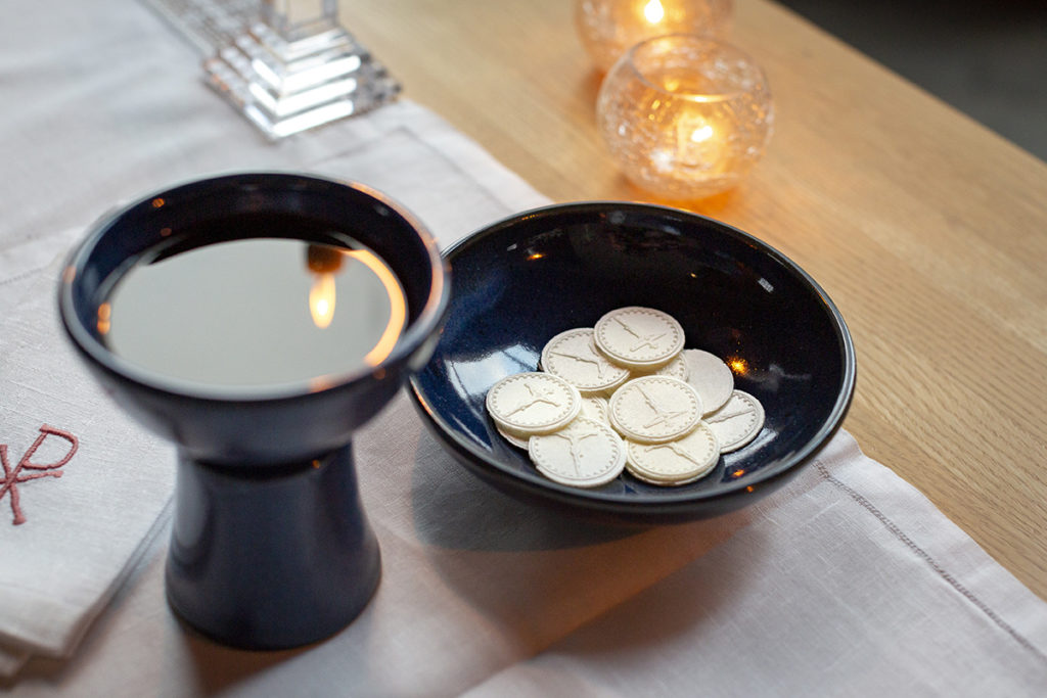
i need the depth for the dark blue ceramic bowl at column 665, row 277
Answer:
52.8 cm
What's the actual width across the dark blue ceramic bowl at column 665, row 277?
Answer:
14.0 cm
